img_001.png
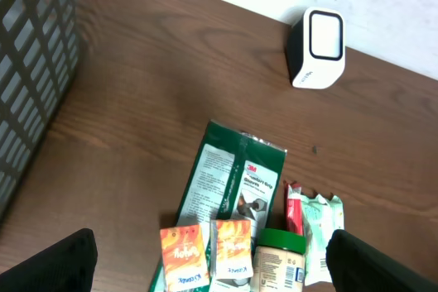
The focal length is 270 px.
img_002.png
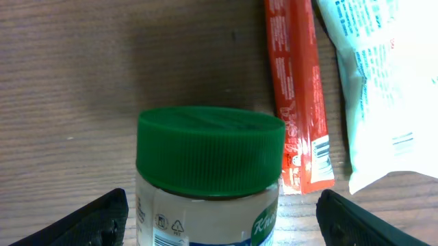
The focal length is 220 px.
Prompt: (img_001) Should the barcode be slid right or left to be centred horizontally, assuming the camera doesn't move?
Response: left

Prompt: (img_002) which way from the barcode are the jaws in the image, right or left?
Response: left

